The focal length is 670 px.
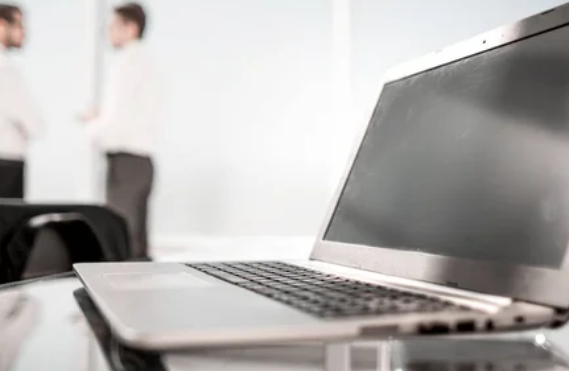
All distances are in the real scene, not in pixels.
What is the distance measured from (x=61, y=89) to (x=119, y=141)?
99 centimetres

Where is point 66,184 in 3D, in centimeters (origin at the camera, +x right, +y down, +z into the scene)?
(-120, -1, 366)

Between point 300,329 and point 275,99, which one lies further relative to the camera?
point 275,99

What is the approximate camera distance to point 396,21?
3347 millimetres

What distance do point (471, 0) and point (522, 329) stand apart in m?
3.14

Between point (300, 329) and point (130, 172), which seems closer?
point (300, 329)

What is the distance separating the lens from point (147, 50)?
9.33ft

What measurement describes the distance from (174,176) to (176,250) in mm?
410

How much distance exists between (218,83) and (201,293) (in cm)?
314

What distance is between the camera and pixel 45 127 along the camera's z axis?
9.70 feet

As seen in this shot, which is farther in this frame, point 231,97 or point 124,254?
point 231,97

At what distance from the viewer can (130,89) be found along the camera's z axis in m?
2.81

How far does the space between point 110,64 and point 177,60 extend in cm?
38

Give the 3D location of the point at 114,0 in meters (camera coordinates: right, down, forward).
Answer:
(-0.93, -1.01, 3.61)

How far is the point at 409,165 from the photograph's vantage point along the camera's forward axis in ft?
2.12

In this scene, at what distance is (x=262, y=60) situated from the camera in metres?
3.45

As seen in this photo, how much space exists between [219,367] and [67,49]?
3.57 meters

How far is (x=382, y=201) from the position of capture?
677 millimetres

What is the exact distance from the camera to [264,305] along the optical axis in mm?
389

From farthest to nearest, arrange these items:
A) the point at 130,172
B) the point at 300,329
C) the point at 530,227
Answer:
the point at 130,172 > the point at 530,227 > the point at 300,329

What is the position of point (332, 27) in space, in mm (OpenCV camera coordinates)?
(239, -797, 3376)

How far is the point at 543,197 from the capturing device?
0.44 m

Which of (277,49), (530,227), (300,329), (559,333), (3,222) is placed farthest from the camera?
(277,49)
